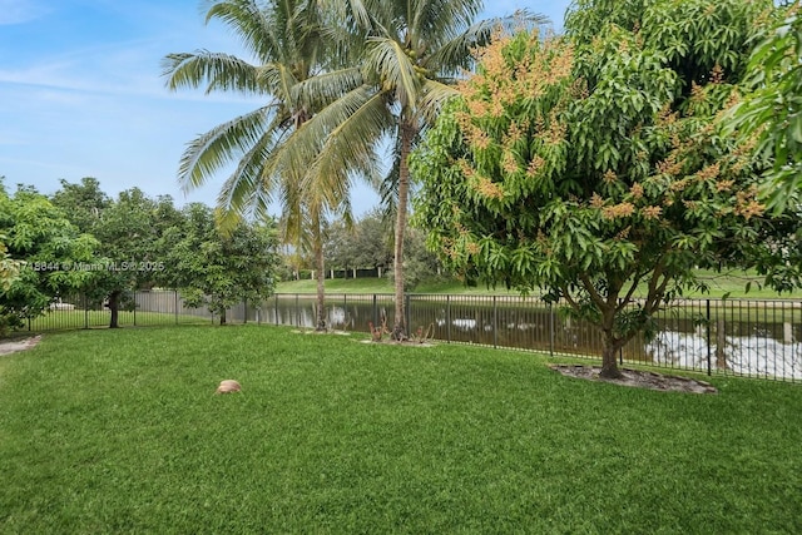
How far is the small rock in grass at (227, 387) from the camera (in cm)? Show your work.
Edge pixels: (216, 389), (241, 387)
Real size ≈ 32.8 cm
Apparent size = sqrt((241 - 216)^2 + (389 - 387)^2) = 25 px
Focal length ≈ 440 px
Depth = focal length * real size / apparent size = 440 * 32.8 / 25 = 577.3 cm
